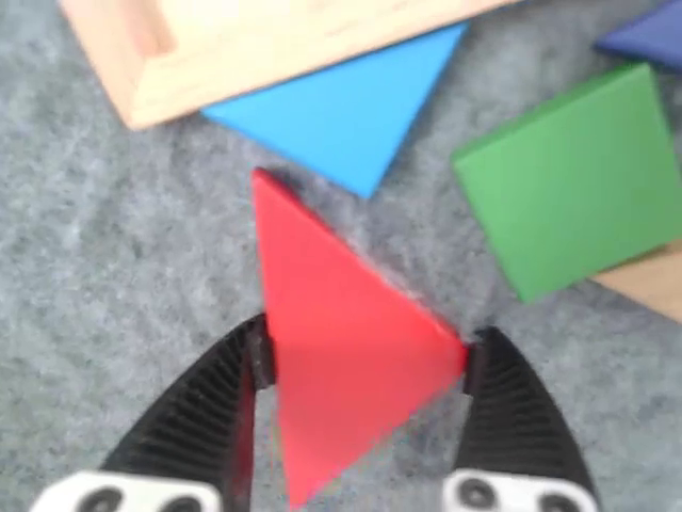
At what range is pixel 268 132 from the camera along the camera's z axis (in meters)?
0.087

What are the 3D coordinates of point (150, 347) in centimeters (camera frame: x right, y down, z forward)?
(-4.8, 2.5, 12.6)

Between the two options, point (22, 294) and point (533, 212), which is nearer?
point (533, 212)

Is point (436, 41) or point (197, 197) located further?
point (197, 197)

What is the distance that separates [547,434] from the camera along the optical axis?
0.086 metres

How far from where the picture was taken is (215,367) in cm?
10.4

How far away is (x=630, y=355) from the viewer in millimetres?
124

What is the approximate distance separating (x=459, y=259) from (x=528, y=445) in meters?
0.042

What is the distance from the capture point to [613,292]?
0.377 ft

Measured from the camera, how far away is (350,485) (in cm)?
14.8

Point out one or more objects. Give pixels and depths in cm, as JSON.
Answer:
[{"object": "red triangle", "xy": [329, 320], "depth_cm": 11.0}, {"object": "green square", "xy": [570, 176], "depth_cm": 9.2}, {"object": "blue triangle", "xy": [341, 107], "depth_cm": 8.6}]

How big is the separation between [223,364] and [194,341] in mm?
24

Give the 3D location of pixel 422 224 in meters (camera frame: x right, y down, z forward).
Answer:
(0.019, -0.006, 0.107)

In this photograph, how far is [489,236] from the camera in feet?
0.320

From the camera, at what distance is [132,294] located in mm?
119

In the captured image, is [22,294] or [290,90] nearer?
[290,90]

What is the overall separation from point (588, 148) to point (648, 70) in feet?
0.050
